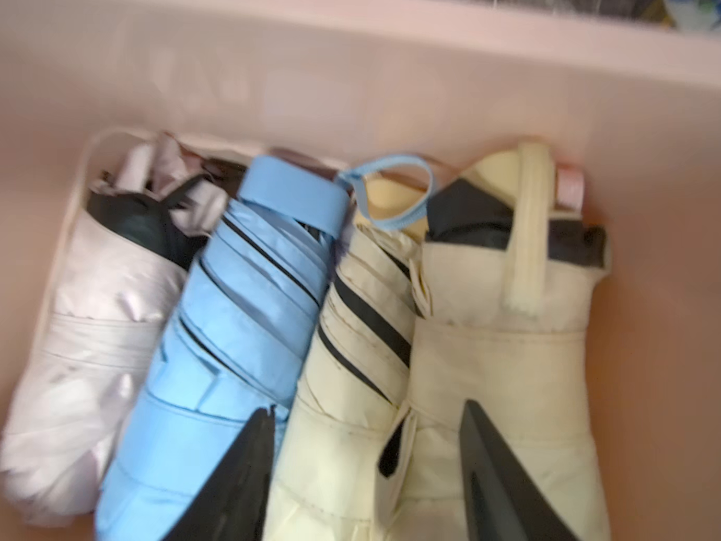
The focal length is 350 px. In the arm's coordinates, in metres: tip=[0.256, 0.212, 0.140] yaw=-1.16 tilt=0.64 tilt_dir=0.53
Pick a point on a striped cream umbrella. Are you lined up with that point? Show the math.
Striped cream umbrella: pixel (359, 327)
Going straight down, the gripper lands at: (370, 387)
Offset right in the image ≈ -0.005 m
Offset up in the image ≈ 0.022 m
Image right, in the arm's axes = (cos(yaw), sin(yaw)) = (cos(-1.16), sin(-1.16)) = (0.399, -0.917)
Image up, in the arm's axes = (-sin(yaw), cos(yaw)) = (0.917, 0.399)
Move = offset right × image right + offset up × image up = -0.005 × (0.399, -0.917) + 0.022 × (0.917, 0.399) = (0.018, 0.013) m
Target = tip + move = (0.256, 0.212) + (0.018, 0.013) = (0.274, 0.225) m
Length of the move = √(0.018² + 0.013²) = 0.022 m
Lined up (within 0.02 m)? 0.022 ≥ 0.02, so no
